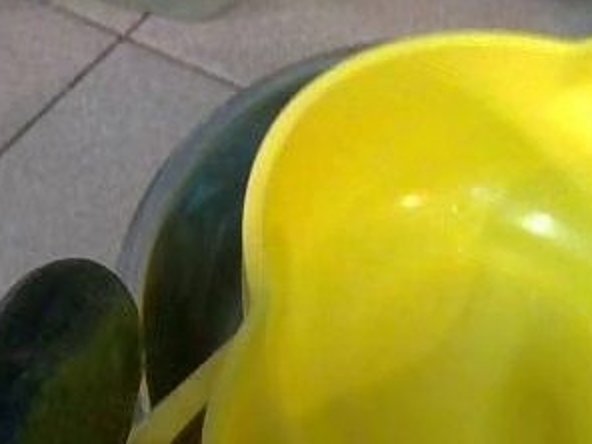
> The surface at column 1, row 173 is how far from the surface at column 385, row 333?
4.3 in.
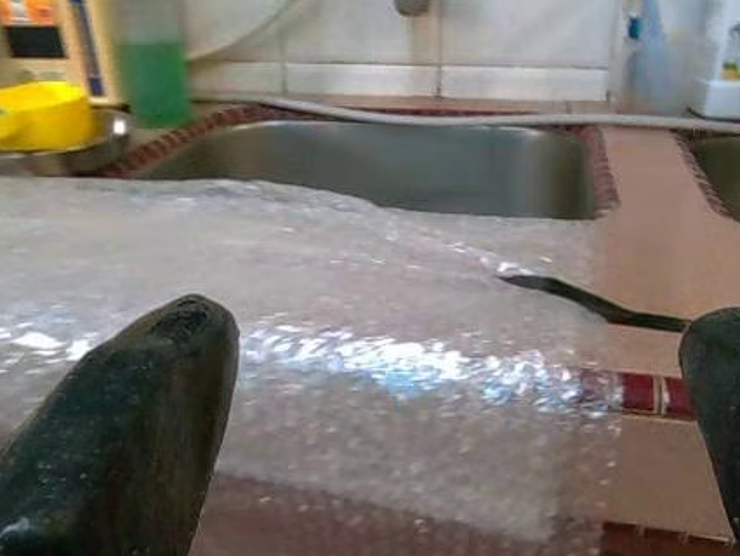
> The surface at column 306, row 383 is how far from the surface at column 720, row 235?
11.3 in.
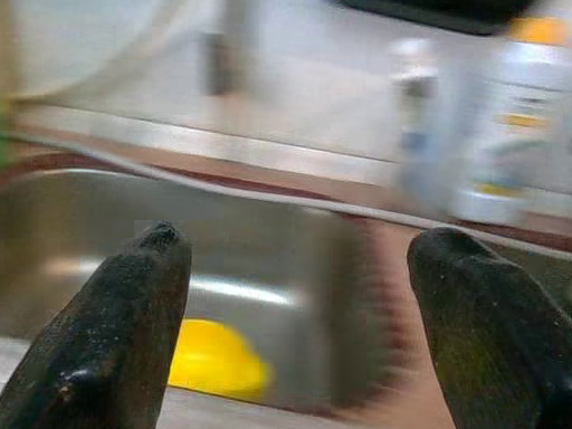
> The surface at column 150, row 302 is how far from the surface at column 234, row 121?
21.9 in.
